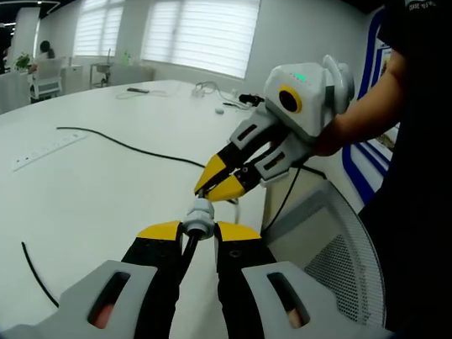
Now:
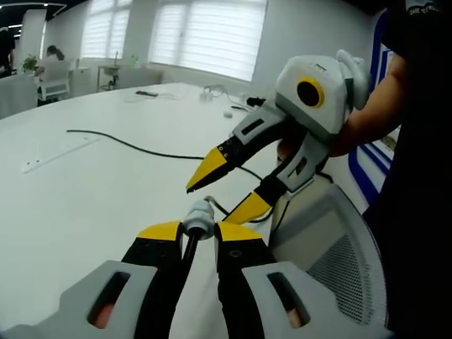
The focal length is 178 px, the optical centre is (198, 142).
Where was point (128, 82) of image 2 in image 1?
[120, 79]
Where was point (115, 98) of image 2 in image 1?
[107, 95]
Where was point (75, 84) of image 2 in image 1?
[67, 82]
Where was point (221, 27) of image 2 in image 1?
[214, 24]
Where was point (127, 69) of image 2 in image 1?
[119, 66]
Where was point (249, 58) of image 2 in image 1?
[243, 55]
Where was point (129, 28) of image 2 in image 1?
[122, 25]
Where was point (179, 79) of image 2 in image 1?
[171, 76]
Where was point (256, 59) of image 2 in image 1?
[249, 56]
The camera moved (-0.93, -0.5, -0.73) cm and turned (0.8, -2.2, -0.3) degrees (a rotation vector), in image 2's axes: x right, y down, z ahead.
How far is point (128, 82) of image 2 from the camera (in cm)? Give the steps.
Match in image 1: (120, 79)
Lens distortion: too large to triangulate
Depth by eye ≈ 161.4 cm
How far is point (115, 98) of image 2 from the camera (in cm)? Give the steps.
Match in image 1: (107, 95)
Lens distortion: too large to triangulate
Depth by eye ≈ 103.0 cm
